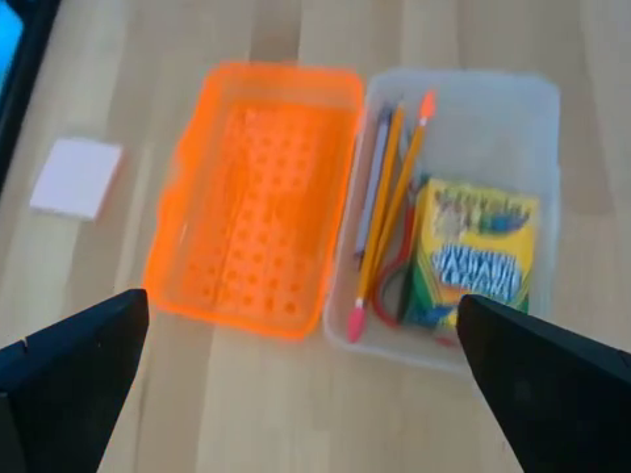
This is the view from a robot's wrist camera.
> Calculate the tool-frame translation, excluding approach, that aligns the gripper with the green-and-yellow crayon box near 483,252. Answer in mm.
126 millimeters right, 42 millimeters down
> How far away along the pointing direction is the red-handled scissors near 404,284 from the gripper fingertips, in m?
0.17 meters
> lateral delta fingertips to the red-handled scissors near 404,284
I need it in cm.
9 centimeters right
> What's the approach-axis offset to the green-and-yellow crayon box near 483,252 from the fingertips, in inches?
6 inches
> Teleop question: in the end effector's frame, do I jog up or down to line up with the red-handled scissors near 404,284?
down
